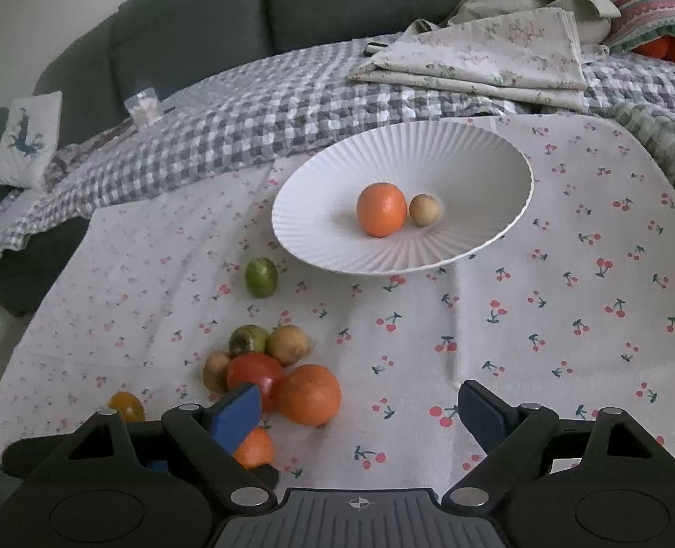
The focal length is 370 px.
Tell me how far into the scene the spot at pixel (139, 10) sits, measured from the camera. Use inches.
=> 34.6
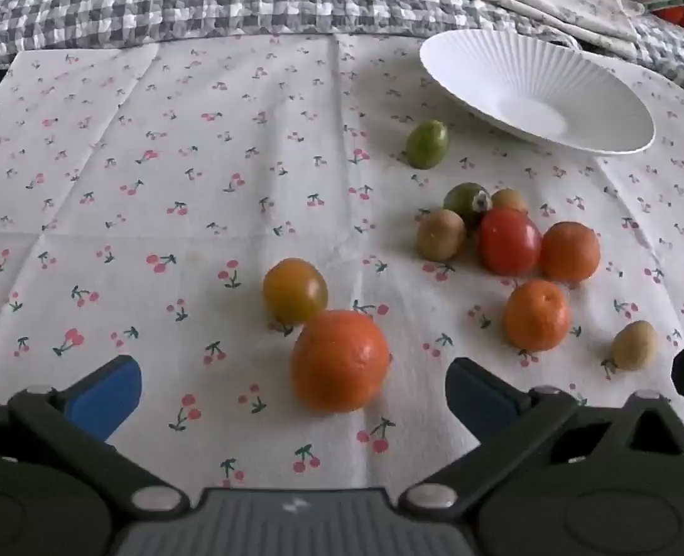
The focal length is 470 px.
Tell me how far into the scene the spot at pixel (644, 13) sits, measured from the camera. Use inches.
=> 22.3
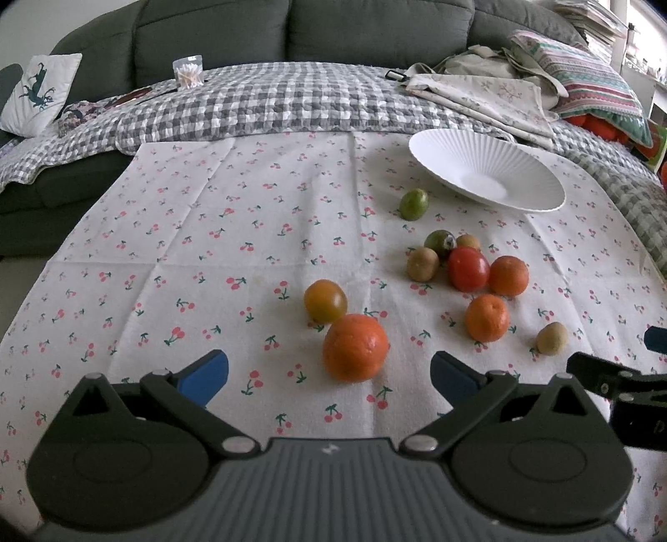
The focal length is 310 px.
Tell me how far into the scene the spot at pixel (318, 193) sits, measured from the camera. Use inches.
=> 13.4
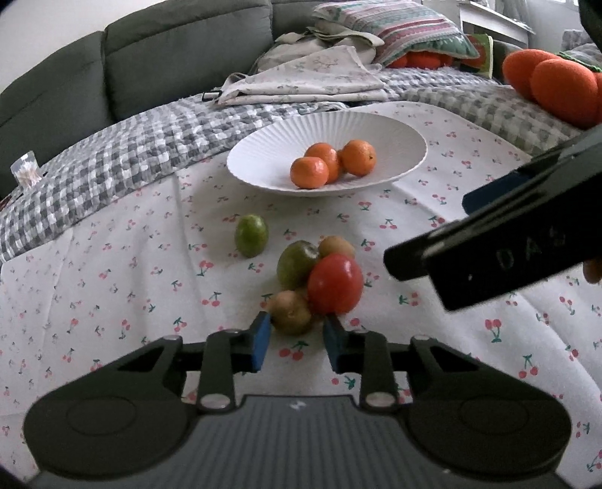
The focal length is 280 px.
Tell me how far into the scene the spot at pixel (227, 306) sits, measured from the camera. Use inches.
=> 7.7
